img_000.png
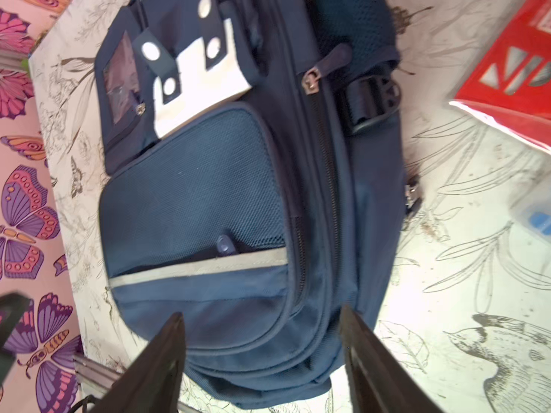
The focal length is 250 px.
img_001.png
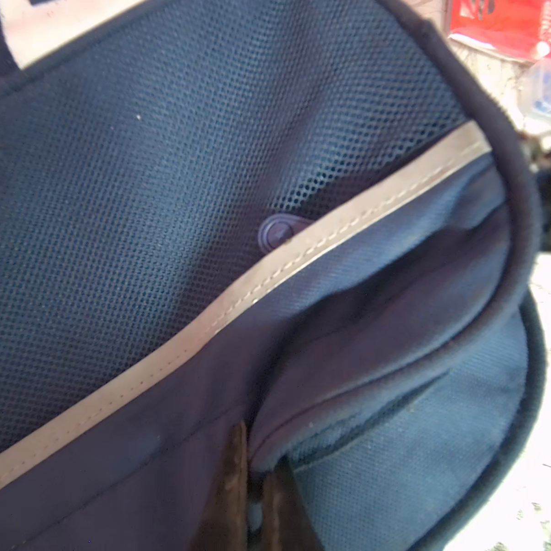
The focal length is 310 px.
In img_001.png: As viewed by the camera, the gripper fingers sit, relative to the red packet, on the left.
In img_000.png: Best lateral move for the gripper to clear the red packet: left.
